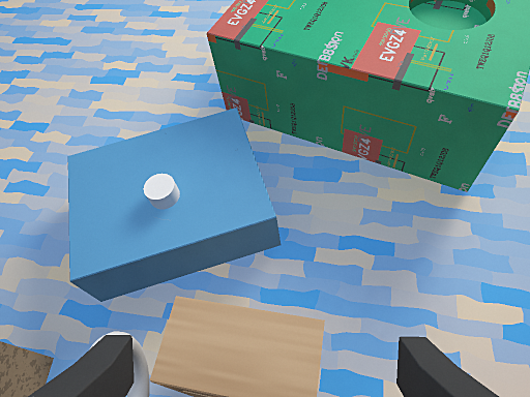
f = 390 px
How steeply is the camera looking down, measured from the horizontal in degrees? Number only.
58
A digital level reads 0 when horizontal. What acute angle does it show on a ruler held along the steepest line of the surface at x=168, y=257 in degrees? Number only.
90
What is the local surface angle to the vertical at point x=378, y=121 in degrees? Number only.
0
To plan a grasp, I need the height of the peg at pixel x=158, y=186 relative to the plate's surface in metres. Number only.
0.010
